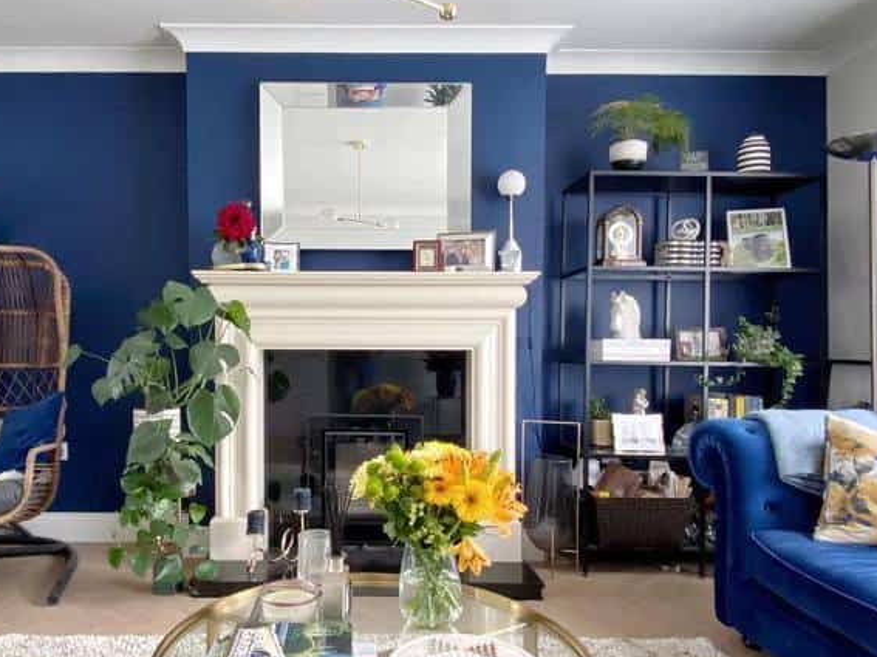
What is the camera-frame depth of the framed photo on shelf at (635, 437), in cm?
339.5
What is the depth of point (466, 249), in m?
3.357
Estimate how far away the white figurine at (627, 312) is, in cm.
352.5
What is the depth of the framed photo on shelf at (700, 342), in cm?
358.4
